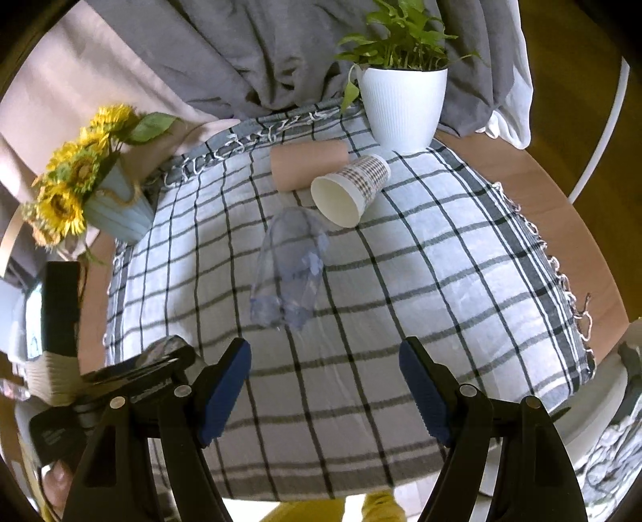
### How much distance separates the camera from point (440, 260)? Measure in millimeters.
262

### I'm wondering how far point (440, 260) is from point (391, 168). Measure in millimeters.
169

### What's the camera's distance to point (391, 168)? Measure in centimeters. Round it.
34

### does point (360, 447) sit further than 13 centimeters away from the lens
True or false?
true

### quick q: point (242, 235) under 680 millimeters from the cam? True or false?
true

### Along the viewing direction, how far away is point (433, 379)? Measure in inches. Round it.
3

